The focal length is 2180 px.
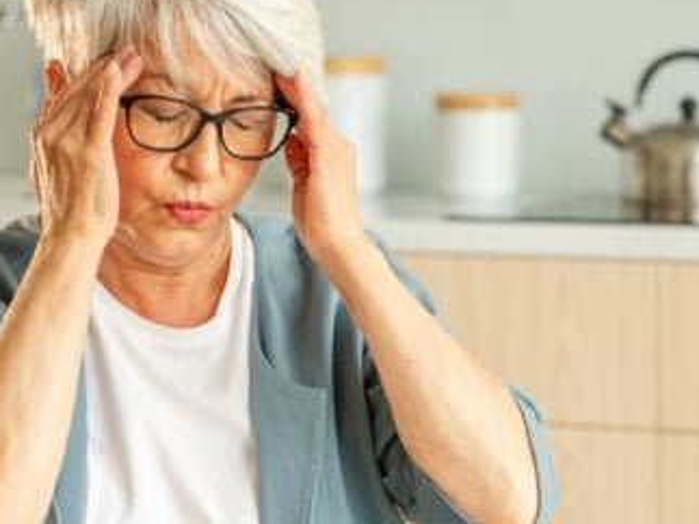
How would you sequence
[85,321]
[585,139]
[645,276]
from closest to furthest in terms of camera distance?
[85,321]
[645,276]
[585,139]

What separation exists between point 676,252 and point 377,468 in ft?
3.77

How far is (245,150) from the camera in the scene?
5.78ft

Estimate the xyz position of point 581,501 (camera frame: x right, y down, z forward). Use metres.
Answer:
(0.31, 0.32, 2.96)

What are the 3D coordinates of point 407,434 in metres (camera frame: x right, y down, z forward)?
(0.05, 0.14, 1.73)

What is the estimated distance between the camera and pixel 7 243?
1840mm

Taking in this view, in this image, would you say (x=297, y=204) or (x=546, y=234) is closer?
(x=297, y=204)

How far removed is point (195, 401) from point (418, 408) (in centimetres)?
21

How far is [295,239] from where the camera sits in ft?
6.27

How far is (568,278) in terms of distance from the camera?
2947 mm

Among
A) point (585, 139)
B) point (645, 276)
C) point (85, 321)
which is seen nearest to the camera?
point (85, 321)

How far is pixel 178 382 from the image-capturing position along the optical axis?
5.97ft

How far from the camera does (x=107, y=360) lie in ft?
5.99

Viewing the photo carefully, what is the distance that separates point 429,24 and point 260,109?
6.01 ft

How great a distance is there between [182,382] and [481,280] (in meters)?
1.23

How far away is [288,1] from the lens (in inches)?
68.9

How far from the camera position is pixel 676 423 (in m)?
2.90

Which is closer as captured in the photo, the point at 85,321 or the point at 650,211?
the point at 85,321

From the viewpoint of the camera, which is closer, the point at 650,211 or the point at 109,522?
the point at 109,522

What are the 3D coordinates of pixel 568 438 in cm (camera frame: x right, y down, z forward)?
(30, 24, 296)

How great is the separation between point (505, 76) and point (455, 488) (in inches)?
72.7

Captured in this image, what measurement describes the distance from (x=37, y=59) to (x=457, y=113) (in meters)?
0.88

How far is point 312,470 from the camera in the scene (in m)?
1.77
